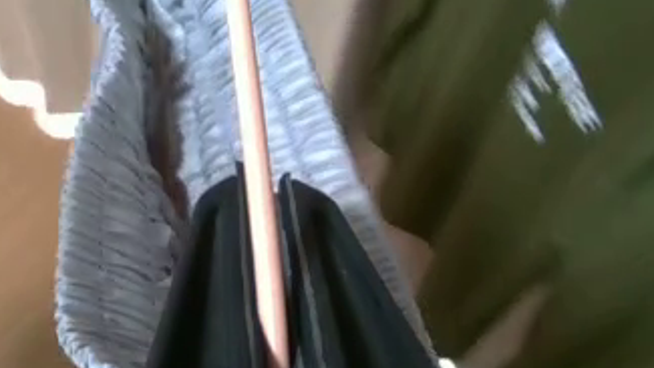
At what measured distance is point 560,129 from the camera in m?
0.524

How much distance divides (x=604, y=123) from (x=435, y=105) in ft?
0.839

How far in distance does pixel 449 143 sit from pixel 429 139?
0.131 feet

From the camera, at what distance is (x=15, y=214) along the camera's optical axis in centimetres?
128.0

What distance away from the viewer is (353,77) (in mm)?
858

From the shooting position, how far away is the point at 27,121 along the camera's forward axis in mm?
1437

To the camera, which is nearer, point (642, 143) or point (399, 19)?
point (642, 143)

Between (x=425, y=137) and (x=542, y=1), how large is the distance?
234 millimetres

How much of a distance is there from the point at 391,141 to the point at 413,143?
0.096 meters

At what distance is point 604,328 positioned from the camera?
1.602 ft

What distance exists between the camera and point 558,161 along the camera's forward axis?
1.730 feet

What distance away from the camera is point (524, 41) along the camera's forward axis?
57.2 centimetres

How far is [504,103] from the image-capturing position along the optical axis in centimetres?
59.5

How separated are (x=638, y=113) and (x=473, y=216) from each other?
0.213 meters

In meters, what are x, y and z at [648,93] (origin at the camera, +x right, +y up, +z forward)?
(0.194, 0.054, 0.443)

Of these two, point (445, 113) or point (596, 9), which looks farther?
point (445, 113)

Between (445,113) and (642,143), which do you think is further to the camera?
(445,113)

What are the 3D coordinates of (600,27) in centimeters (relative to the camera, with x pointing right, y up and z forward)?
(18.0, 10.4, 48.1)

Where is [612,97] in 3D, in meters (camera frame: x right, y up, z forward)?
(0.185, 0.056, 0.473)

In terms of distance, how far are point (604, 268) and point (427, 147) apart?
30.4cm

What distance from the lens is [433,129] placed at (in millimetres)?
736
